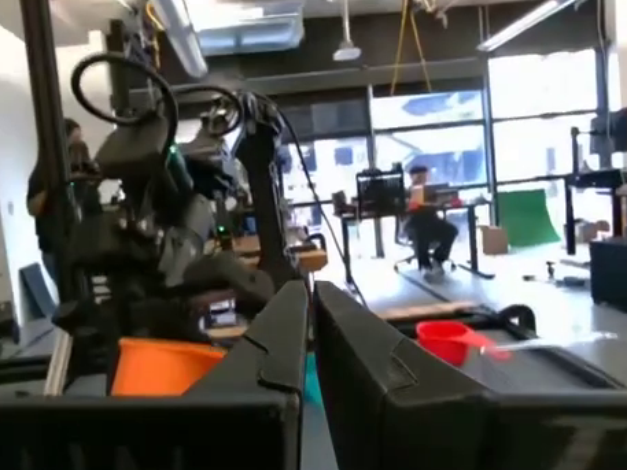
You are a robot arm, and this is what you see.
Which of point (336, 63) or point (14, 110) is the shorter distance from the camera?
point (14, 110)
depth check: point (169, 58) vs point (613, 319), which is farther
point (169, 58)
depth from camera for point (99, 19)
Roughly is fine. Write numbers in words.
four hundred fourteen centimetres
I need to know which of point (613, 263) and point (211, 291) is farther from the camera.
point (613, 263)
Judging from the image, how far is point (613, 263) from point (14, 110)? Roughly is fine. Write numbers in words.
five hundred thirty-four centimetres
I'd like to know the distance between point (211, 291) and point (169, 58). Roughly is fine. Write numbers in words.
five hundred forty-six centimetres
